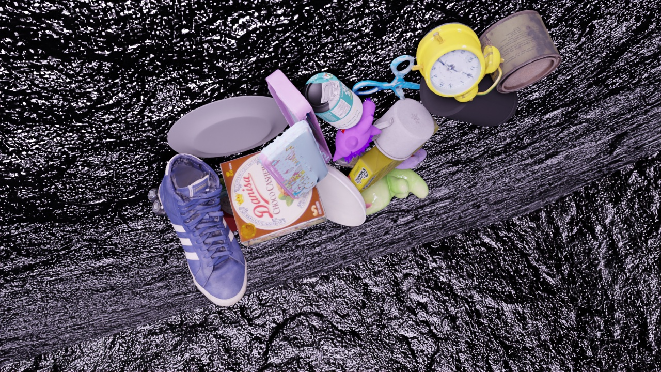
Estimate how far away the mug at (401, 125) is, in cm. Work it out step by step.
Edges: (380, 151), (425, 108)
Actual span ≈ 10.3 cm
Apparent span = √((425 - 380)² + (151 - 108)²) = 62 px
Focal length ≈ 470 px
Distance = focal length · actual span / apparent span = 470 · 10.3 / 62 = 78.1 cm
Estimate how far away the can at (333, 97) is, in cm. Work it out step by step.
Edges: (307, 81), (357, 123)
Actual span ≈ 9.0 cm
Apparent span = √((357 - 307)² + (123 - 81)²) = 65 px
Distance = focal length · actual span / apparent span = 470 · 9.0 / 65 = 65.1 cm
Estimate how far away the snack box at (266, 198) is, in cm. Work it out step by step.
Edges: (233, 214), (316, 188)
Actual span ≈ 14.7 cm
Apparent span = √((316 - 233)² + (214 - 188)²) = 87 px
Distance = focal length · actual span / apparent span = 470 · 14.7 / 87 = 79.4 cm
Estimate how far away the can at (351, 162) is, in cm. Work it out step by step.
Edges: (335, 161), (359, 159)
Actual span ≈ 4.7 cm
Apparent span = √((359 - 335)² + (161 - 159)²) = 24 px
Distance = focal length · actual span / apparent span = 470 · 4.7 / 24 = 92.0 cm
